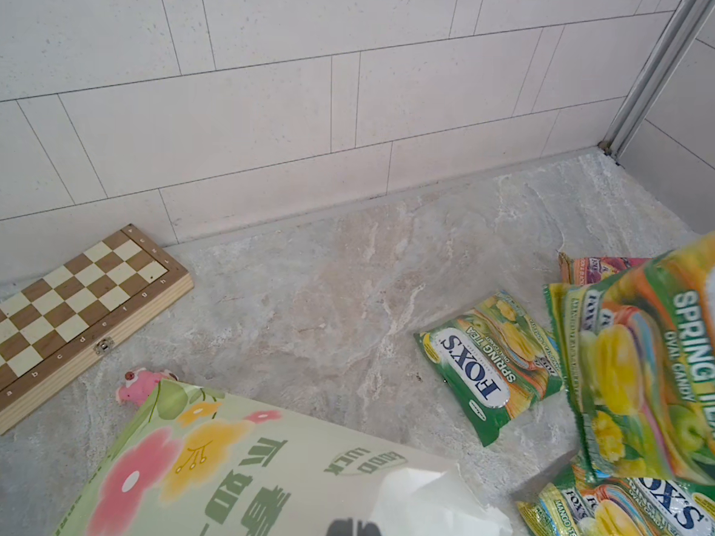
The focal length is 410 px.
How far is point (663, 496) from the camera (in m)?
0.378
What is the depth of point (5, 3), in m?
0.350
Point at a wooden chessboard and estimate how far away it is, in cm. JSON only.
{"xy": [8, 361], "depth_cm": 41.7}
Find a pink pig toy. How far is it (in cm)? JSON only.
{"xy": [133, 378], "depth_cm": 41.3}
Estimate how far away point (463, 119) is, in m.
0.623
